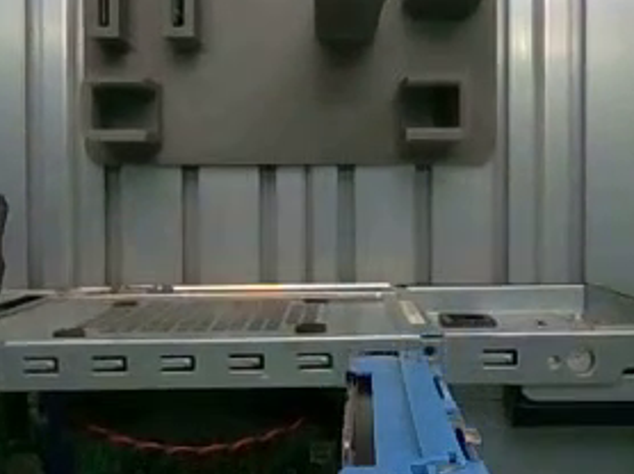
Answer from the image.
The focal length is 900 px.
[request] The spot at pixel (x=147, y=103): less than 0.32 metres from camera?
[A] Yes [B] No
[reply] [B] No
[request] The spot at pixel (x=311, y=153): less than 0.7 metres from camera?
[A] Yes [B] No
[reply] [A] Yes
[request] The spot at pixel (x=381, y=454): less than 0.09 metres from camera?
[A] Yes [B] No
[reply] [B] No
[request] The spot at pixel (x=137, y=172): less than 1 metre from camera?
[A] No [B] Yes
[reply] [B] Yes
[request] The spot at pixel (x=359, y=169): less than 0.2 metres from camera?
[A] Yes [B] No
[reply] [B] No
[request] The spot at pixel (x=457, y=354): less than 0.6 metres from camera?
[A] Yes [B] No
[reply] [A] Yes
